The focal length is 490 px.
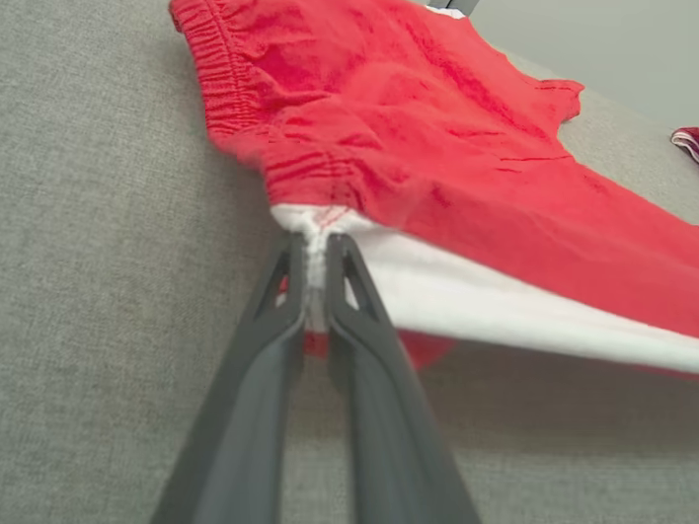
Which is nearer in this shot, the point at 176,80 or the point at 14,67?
the point at 14,67

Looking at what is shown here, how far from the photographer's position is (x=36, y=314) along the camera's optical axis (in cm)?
13.4

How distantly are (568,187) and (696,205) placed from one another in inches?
7.19

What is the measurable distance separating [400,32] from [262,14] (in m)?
0.128

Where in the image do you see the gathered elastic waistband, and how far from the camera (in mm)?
[222, 69], 197 mm

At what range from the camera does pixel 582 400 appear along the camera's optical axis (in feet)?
0.723

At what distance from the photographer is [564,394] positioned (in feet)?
0.711

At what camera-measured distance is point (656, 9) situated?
822 mm

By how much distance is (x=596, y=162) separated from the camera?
362mm

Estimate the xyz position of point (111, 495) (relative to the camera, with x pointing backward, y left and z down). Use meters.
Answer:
(-0.127, 0.064, 0.063)

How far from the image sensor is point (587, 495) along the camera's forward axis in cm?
20.0

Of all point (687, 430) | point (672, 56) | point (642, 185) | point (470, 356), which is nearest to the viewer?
point (470, 356)

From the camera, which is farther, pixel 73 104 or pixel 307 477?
pixel 73 104

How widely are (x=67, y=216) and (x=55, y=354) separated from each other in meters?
0.047

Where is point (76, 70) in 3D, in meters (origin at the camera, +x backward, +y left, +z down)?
(-0.185, 0.113, -0.080)

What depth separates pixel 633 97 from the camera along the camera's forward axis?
95.1cm

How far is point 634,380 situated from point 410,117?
0.163m

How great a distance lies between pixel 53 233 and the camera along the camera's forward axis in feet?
0.483
